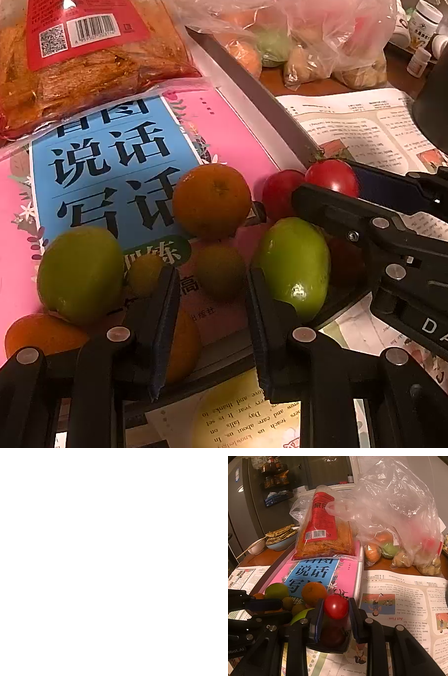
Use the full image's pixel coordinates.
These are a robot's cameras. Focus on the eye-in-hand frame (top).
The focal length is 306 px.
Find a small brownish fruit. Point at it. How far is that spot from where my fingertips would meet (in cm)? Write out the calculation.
Where the fingertips would meet: pixel (215, 277), depth ~ 13.1 cm
Small brownish fruit: pixel (222, 271), depth ~ 14.1 cm
Forward = object depth - fingertip depth = 14.1 - 13.1 = 1.0 cm
Right of the fingertips ~ 0.3 cm
Down from the fingertips ~ 0.0 cm
Total distance = sqrt(forward**2 + right**2 + down**2) = sqrt(1.0**2 + 0.3**2 + 0.0**2) = 1.0 cm
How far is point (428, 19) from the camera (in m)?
0.35
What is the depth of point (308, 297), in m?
0.12
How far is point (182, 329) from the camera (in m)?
0.12
